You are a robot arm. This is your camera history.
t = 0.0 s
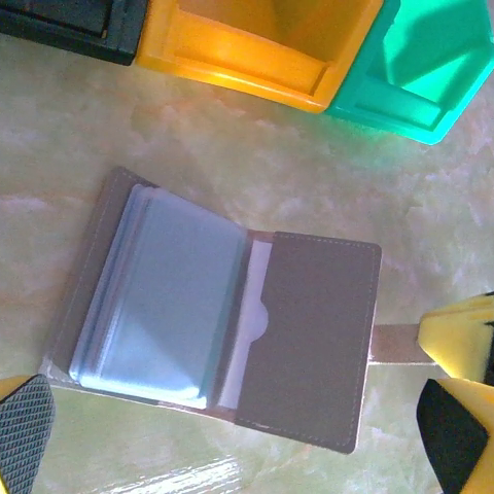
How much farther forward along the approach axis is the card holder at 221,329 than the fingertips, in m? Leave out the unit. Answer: 0.090
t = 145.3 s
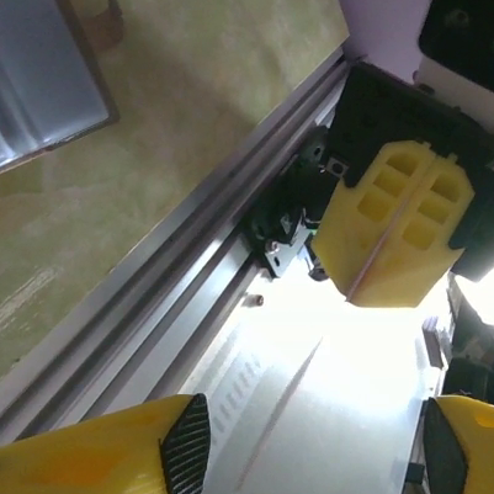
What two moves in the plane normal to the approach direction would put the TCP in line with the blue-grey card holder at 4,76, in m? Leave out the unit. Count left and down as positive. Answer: 0.162, -0.024
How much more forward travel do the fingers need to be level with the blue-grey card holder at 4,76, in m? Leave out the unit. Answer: 0.183
